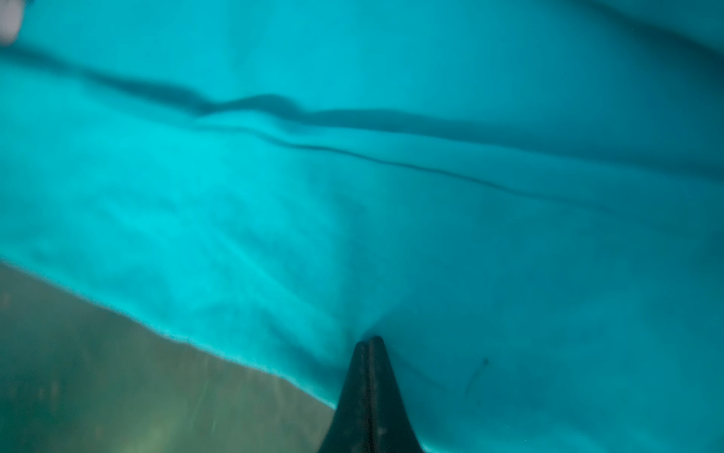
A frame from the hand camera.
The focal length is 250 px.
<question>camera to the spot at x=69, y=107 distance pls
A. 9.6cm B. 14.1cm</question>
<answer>A</answer>
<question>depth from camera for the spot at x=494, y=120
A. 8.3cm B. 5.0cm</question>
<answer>A</answer>
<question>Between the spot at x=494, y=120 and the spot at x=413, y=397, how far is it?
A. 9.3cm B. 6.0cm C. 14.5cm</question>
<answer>A</answer>
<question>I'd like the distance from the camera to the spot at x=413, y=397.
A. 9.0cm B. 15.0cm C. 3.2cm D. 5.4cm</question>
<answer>A</answer>
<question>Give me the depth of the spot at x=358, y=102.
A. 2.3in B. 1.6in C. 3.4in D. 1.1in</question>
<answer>C</answer>
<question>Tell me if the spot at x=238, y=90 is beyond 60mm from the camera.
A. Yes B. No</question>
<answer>A</answer>
